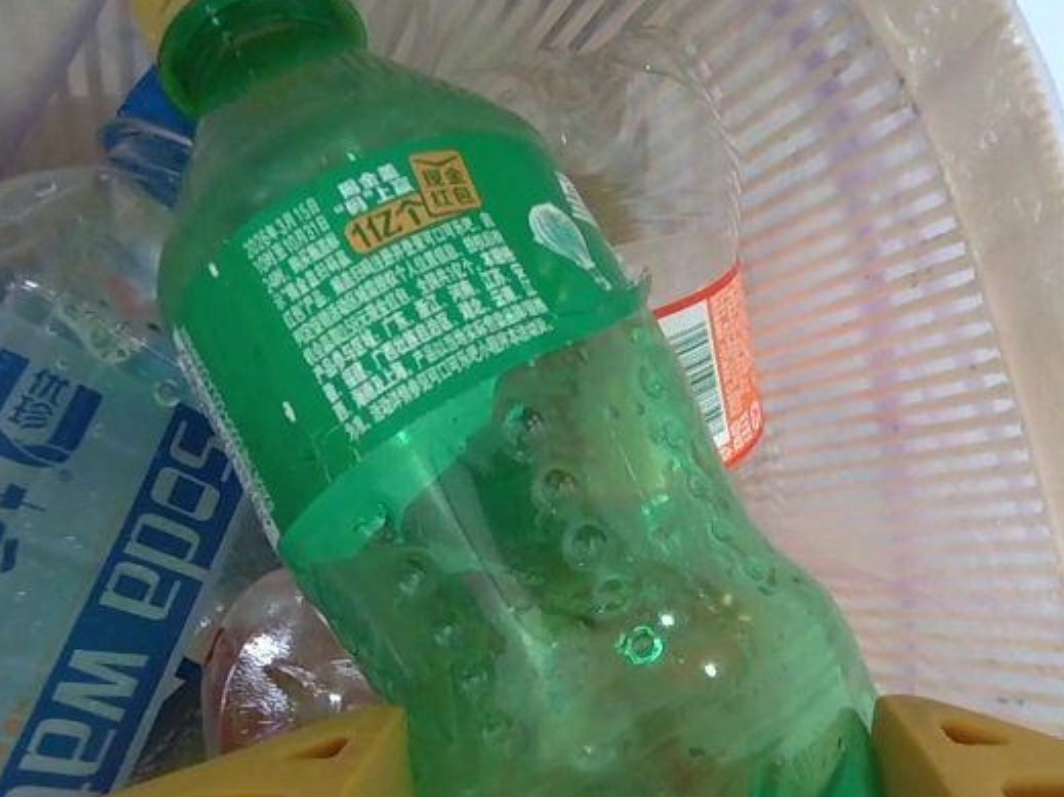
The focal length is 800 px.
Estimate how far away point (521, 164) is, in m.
0.097
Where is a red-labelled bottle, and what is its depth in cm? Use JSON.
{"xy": [732, 369], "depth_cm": 17.1}
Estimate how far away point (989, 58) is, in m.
0.138
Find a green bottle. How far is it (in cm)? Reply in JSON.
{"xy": [538, 554], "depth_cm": 8.6}
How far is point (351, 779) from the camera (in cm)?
7.4
